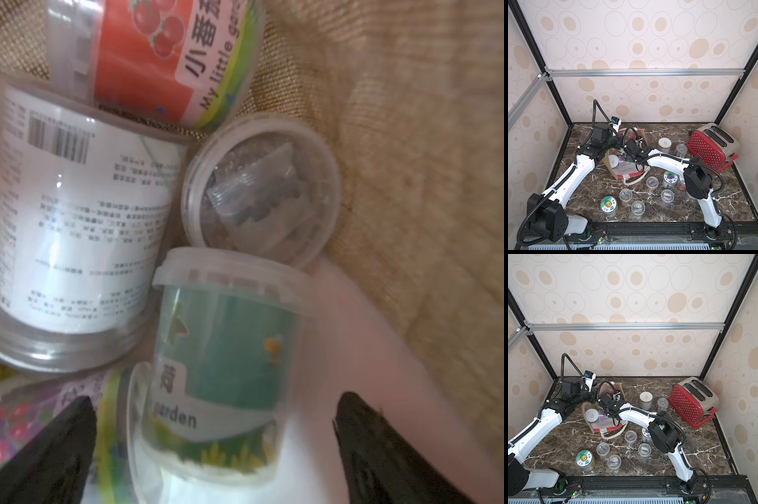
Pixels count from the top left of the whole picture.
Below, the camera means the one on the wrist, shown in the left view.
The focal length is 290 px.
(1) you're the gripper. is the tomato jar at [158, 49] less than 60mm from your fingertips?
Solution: no
